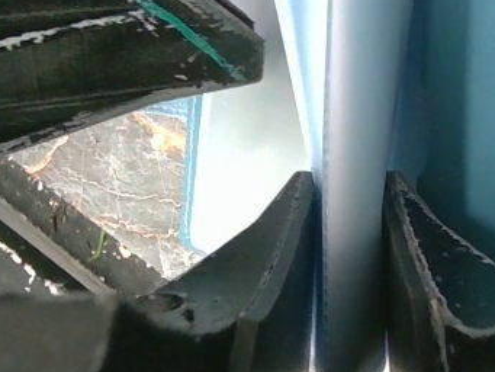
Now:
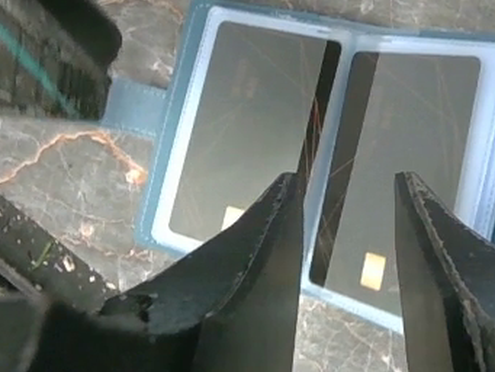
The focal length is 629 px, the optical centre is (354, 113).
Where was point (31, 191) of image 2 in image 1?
[67, 174]
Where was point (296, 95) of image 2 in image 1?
hidden
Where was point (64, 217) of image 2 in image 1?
[101, 199]
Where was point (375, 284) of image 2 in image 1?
hidden
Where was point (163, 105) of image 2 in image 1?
hidden
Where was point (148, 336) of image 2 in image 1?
on the gripper
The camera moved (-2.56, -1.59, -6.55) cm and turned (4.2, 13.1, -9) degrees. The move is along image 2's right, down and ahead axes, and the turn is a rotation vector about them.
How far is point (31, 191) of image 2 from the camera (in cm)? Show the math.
Match in image 1: (67, 174)
Lens distortion: small
Corrected for the turn = (67, 174) rotated by (-4.2, -13.1, 9) degrees = (-145, 168)
Disparity in x = -145 - 31 = -176 px
Pixels from centre = -145 - 354 = -499 px
Depth = (focal length * move right - pixels from centre * move ahead) / disparity = (629 * (-2.56) - (-499) * (-6.55)) / (-176) = (-1610.24 - 3268.45) / (-176) = -4878.69 / (-176) = 27.7 cm
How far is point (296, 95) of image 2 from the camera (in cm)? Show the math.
Match in image 1: hidden, so can't triangulate
Depth: about 23.4 cm
